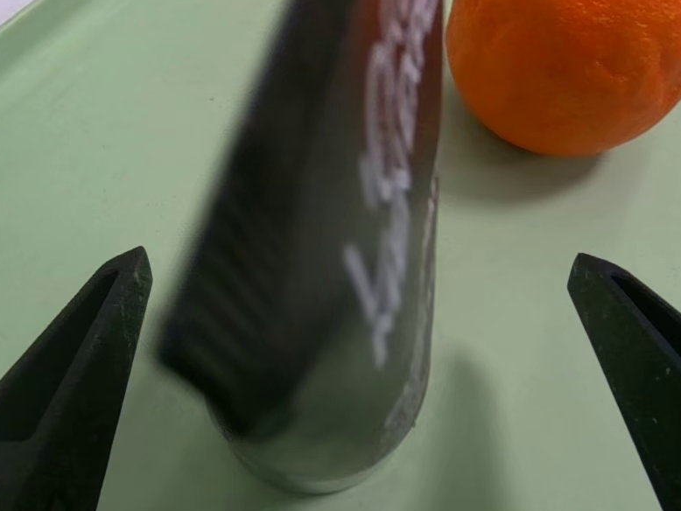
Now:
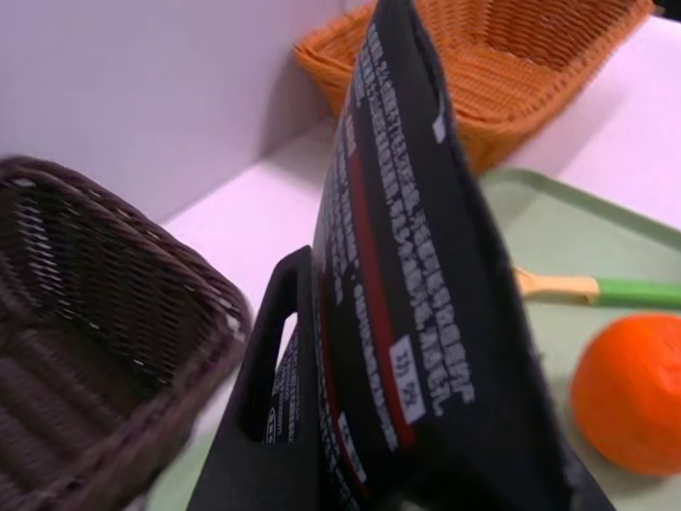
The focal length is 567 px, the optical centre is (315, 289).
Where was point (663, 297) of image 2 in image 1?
out of view
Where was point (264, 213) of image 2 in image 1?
out of view
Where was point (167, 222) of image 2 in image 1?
out of view
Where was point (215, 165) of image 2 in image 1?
out of view
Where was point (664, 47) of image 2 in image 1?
out of view
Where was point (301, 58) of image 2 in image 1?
out of view
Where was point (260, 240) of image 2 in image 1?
out of view
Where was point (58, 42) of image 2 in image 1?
out of view
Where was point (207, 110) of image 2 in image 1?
out of view
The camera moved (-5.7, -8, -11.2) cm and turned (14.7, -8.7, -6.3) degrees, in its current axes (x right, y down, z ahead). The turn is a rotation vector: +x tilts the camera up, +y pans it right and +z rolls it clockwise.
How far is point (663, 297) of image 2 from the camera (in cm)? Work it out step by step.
Match in image 1: out of view, so can't triangulate
Depth ≈ 35.8 cm
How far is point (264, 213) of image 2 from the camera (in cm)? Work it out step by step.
Match in image 1: out of view, so can't triangulate
Depth ≈ 44.3 cm
